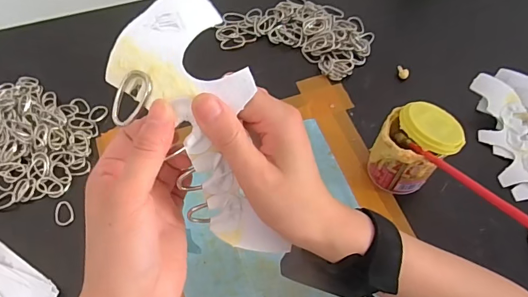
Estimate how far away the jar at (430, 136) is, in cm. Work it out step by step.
Opposite edges: (372, 181), (447, 111)
Physical size ≈ 10.8 cm
Size in pixels = √((447 − 372)² + (181 − 111)²) = 103 px
Focal length ≈ 400 px
Depth = focal length × physical size ÷ size in pixels = 400 × 10.8 ÷ 103 = 41.9 cm
